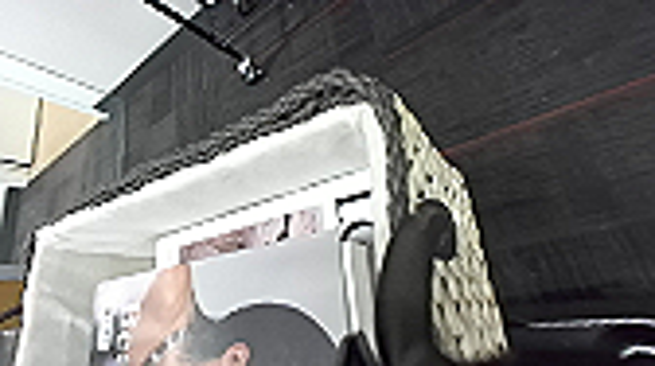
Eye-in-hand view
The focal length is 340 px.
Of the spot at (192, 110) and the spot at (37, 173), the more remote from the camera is the spot at (37, 173).
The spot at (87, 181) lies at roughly 202 centimetres from the camera.
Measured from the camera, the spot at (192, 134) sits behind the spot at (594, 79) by 79 centimetres.
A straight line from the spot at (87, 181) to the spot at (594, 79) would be 235 centimetres long.
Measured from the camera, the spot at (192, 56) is 157 centimetres away.
